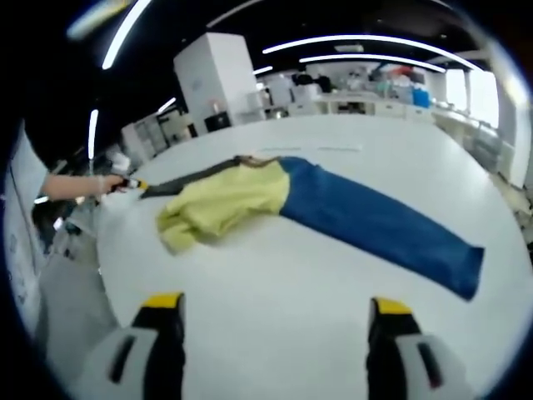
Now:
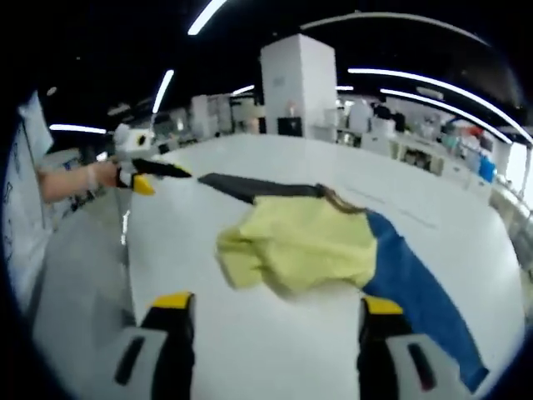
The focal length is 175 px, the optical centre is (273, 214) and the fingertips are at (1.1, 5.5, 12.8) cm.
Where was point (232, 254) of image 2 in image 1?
[168, 230]
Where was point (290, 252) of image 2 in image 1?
[208, 208]
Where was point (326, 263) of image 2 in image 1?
[240, 204]
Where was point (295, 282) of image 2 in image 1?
[216, 228]
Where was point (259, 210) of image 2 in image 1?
[184, 191]
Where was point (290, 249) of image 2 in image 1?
[208, 206]
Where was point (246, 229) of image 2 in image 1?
[171, 205]
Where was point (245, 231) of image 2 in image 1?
[170, 206]
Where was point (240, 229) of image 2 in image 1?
[167, 206]
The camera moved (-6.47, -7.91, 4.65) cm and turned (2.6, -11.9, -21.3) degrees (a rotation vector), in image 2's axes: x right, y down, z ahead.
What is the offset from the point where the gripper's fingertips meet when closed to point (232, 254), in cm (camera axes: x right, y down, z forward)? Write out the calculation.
Same point in image 1: (168, 230)
Lens distortion: too large to triangulate
Depth by eye ≈ 24.6 cm
Right of the camera ≈ -5.9 cm
Down from the camera ≈ 5.8 cm
From the fingertips = (right, down, depth) - fingertips = (-5.9, 5.8, 24.6) - (1.1, 5.5, 12.8) = (-7.0, 0.3, 11.8) cm
Between the fingers? no
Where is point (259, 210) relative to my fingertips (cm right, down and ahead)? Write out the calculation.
Same point in image 1: (184, 191)
Lens distortion: too large to triangulate
Depth by eye ≈ 32.8 cm
Right of the camera = (x - centre x) * depth / focal length = (259 - 273) * 32.8 / 175 = -2.6 cm
Down from the camera = (y - centre y) * depth / focal length = (210 - 214) * 32.8 / 175 = -0.7 cm
From the fingertips = (right, down, depth) - fingertips = (-2.6, -0.7, 32.8) - (1.1, 5.5, 12.8) = (-3.7, -6.2, 20.0) cm
Between the fingers? no
